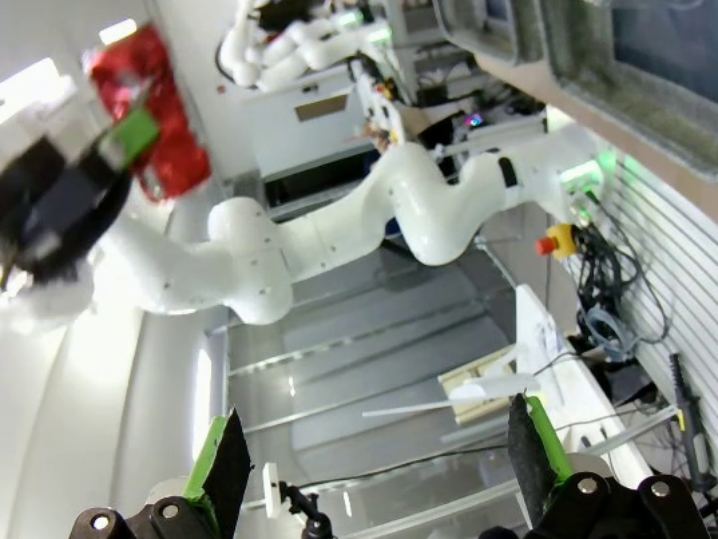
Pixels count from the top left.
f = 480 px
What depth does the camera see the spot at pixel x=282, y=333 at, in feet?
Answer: 13
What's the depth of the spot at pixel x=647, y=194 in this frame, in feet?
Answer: 2
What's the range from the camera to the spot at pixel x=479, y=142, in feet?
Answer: 8
